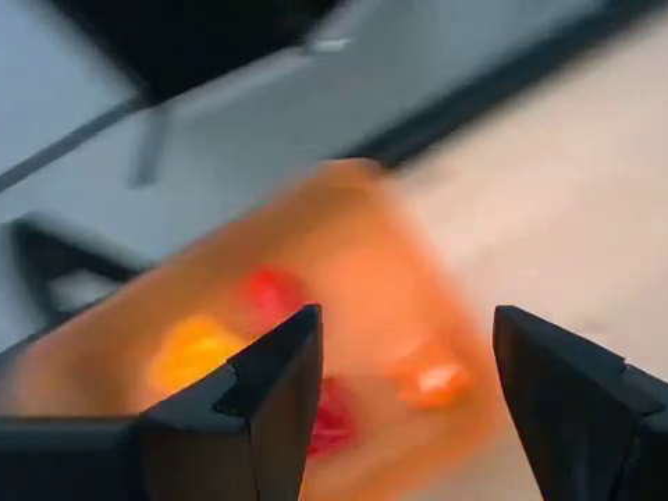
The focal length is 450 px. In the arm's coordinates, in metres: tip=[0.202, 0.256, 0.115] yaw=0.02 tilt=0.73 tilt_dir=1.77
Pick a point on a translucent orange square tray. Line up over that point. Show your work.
Translucent orange square tray: pixel (365, 299)
Going straight down, the gripper lands at: (426, 379)
Gap right in the image ≈ -0.030 m
Gap up in the image ≈ 0.044 m
Image right, in the arm's axes = (cos(yaw), sin(yaw)) = (cos(0.02), sin(0.02)) = (1.000, 0.020)
Image up, in the arm's axes = (-sin(yaw), cos(yaw)) = (-0.020, 1.000)
Move = gap right × image right + gap up × image up = -0.030 × (1.000, 0.020) + 0.044 × (-0.020, 1.000) = (-0.031, 0.043) m
Target = tip + move = (0.202, 0.256) + (-0.031, 0.043) = (0.171, 0.299) m
Length of the move = √((-0.031)² + 0.043²) = 0.053 m
Lined up before the move (within 0.02 m)? 0.053 ≥ 0.02, so no
